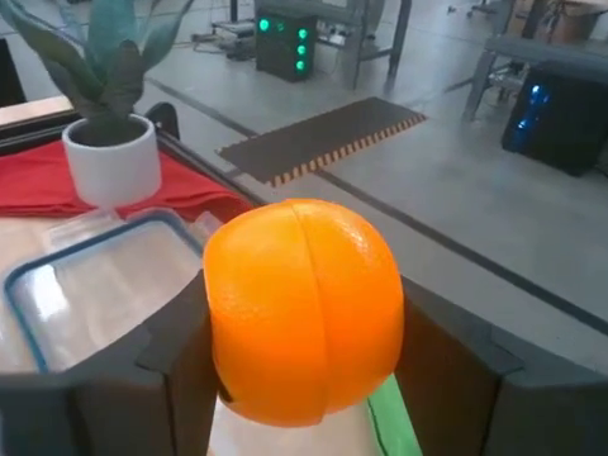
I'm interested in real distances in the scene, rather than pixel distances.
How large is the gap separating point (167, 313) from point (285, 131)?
2524mm

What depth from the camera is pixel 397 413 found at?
258 mm

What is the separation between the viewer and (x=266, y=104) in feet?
9.334

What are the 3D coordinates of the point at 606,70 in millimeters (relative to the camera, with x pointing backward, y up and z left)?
(-2269, 825, -1573)

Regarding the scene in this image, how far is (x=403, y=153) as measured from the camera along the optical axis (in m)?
2.419

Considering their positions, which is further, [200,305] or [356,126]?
[356,126]

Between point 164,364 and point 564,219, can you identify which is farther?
point 564,219

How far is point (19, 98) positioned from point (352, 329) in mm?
2651

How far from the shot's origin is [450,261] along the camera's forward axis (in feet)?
5.630

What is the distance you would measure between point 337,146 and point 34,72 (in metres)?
1.981

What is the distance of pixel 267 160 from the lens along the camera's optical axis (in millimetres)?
2220

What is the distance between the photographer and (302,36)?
10.035 feet

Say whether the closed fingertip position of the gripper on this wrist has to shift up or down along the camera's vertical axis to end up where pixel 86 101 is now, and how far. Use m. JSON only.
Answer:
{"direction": "up", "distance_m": 0.145}

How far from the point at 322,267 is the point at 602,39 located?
356.2 centimetres

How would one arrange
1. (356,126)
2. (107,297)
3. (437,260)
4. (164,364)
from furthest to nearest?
(356,126), (437,260), (107,297), (164,364)

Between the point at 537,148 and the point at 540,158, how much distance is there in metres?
0.062

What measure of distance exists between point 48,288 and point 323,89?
3.009 meters

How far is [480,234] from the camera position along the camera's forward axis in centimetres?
187.1

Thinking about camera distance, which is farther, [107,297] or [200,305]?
[107,297]

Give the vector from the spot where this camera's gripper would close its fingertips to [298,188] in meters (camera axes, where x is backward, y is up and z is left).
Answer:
(-1.932, 0.215, 0.033)

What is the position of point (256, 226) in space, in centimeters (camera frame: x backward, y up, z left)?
(-9.2, 0.0, 1.1)

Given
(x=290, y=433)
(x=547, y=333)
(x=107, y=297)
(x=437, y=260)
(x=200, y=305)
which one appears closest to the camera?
(x=200, y=305)

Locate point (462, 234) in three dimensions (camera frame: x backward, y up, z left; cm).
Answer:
(-185.9, -3.0, -69.0)

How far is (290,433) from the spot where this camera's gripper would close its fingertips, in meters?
0.199

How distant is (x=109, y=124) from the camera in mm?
427

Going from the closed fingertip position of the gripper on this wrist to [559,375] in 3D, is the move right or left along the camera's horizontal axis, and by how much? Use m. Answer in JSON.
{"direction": "right", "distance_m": 0.034}

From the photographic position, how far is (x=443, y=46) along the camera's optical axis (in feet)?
13.226
